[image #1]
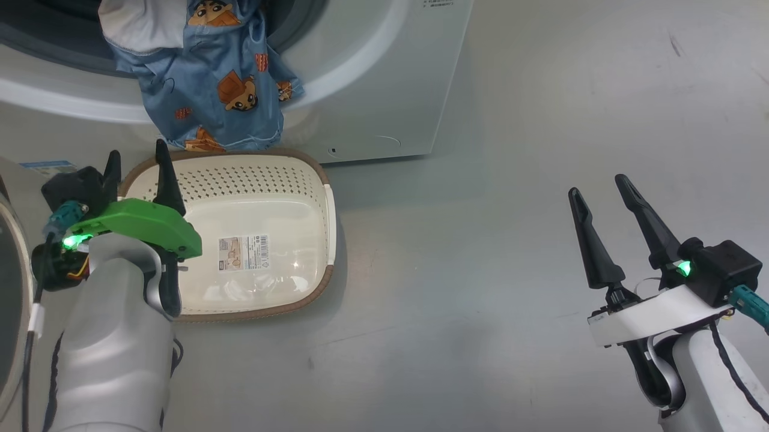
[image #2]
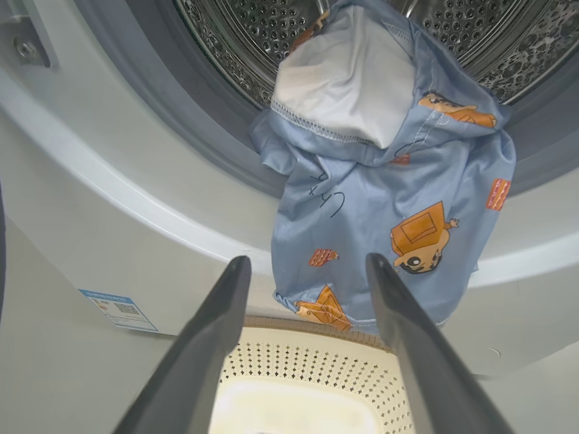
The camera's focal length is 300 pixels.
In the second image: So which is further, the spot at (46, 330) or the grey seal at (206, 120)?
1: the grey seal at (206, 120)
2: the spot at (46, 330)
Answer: 2
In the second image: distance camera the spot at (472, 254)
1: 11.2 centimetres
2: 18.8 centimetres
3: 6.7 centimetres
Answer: 2
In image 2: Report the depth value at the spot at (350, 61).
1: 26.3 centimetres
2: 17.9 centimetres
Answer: 2
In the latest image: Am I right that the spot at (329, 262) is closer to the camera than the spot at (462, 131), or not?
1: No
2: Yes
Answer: 1
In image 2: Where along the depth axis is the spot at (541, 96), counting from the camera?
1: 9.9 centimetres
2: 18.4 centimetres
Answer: 2
